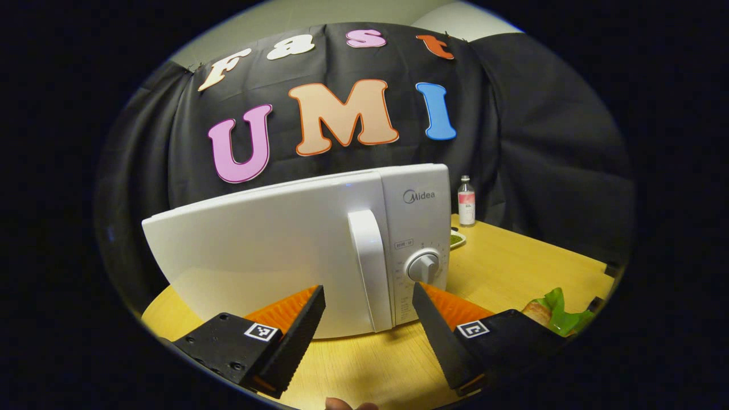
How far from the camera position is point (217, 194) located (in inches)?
20.79

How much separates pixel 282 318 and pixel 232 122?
0.745m

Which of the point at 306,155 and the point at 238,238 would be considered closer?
the point at 238,238

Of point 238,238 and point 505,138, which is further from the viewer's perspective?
point 505,138

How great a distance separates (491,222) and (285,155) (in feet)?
3.072

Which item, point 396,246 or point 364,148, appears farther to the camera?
point 364,148

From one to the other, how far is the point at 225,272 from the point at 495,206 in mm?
977

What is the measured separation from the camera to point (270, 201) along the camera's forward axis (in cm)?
14.1

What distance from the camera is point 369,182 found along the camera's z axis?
0.151 meters

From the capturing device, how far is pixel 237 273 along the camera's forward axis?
0.489 ft

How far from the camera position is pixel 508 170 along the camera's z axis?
64.6cm

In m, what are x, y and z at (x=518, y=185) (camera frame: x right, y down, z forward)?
(0.720, -0.117, 0.614)

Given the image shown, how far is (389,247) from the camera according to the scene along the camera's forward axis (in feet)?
0.551

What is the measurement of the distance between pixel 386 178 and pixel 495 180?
833 mm

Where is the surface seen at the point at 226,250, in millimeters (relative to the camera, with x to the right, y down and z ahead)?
(-140, 50, 142)

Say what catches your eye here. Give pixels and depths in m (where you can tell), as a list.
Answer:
- white microwave oven [296, 251]: 0.154 m
- yellow wood-grain counter [512, 256]: 0.317 m
- clear bottle [467, 201]
- white handle [372, 267]: 0.150 m

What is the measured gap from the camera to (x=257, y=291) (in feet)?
0.517

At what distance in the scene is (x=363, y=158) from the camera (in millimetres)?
589
